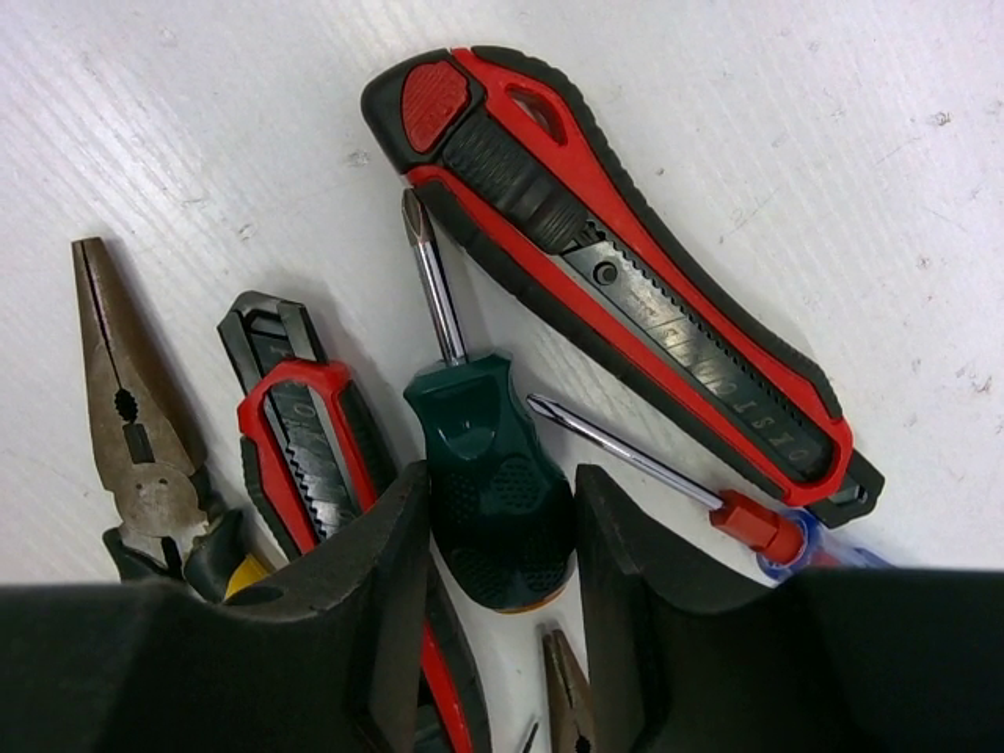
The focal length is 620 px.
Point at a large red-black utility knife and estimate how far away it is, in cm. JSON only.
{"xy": [628, 300], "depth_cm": 13.5}
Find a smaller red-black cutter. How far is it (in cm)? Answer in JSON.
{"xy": [300, 441], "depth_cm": 13.8}
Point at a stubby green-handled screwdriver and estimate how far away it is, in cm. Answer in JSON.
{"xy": [479, 455], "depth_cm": 13.4}
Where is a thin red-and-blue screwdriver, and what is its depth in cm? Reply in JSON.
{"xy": [659, 472], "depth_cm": 16.0}
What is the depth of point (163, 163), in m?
0.129
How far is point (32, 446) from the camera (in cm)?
14.3
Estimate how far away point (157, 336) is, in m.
0.138
